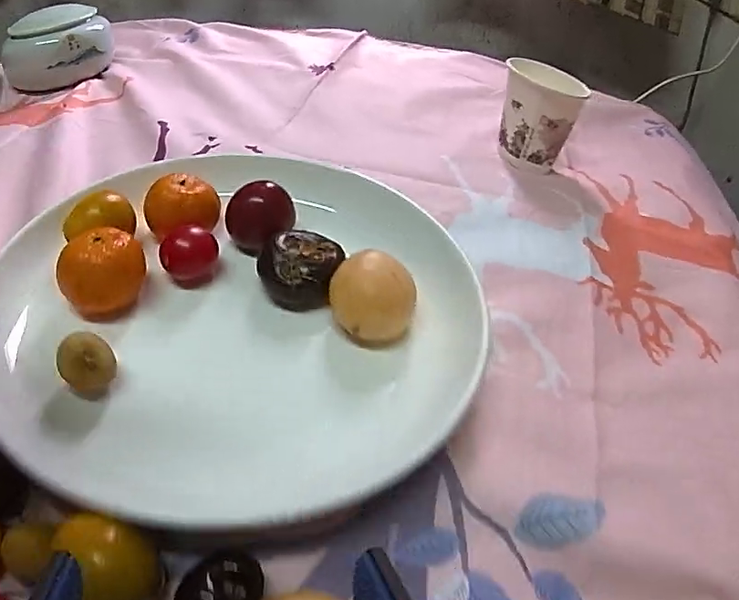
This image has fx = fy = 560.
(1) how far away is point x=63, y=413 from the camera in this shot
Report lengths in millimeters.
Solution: I'd say 218 mm.
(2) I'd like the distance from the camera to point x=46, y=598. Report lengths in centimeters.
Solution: About 7.2 cm from the camera.
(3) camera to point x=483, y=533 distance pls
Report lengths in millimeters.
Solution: Somewhere near 213 mm.
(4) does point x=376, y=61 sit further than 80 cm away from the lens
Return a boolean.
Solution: false
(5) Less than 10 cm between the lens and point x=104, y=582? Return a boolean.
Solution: false
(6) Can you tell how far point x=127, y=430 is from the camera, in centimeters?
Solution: It's about 21.9 cm away.
